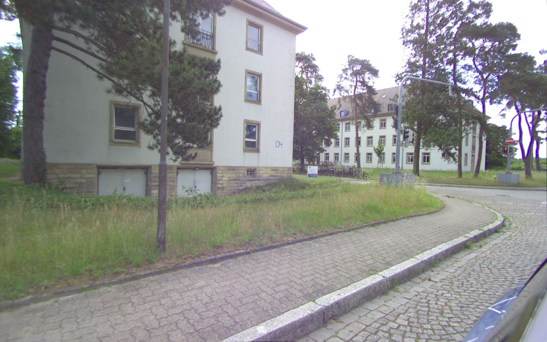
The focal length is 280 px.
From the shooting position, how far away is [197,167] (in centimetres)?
1806

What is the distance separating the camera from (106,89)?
7.13 metres

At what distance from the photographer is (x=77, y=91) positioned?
1384 cm

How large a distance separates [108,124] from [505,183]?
3074 centimetres

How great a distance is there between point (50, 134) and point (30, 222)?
10.8 metres

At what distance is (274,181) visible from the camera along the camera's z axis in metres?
21.3

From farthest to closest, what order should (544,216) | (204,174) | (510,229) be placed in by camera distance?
(204,174) → (544,216) → (510,229)

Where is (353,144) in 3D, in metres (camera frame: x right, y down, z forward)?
(19.28, -5.18, 65.01)

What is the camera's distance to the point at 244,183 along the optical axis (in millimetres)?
20245

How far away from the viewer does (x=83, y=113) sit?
13974 mm

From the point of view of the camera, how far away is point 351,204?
7865mm

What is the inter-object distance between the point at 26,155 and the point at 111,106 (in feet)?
18.2

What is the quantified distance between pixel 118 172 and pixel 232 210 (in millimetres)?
11910

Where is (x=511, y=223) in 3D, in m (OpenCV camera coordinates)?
(7.01, 1.54, 8.20)

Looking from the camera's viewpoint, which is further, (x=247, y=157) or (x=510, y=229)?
(x=247, y=157)

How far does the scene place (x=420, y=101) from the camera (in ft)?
106

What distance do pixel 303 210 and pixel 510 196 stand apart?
1477 cm

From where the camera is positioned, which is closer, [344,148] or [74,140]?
[74,140]

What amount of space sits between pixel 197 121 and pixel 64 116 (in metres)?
8.02

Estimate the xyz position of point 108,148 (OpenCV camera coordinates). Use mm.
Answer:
(-8403, -953, 14748)

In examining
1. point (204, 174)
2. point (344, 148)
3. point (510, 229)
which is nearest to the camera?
point (510, 229)

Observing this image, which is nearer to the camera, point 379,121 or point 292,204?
point 292,204

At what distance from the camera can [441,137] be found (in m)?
24.9
